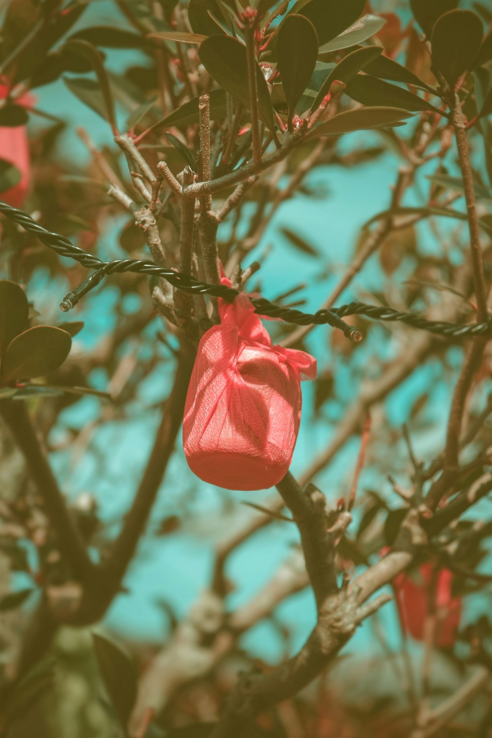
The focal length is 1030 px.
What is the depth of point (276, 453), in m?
0.443
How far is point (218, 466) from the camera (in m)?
0.446
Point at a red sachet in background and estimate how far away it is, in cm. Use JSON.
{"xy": [243, 402], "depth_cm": 44.4}
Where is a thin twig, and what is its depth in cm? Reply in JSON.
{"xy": [253, 88], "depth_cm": 40.6}
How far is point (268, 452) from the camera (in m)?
0.440
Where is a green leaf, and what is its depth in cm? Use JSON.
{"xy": [295, 58], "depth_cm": 42.6}
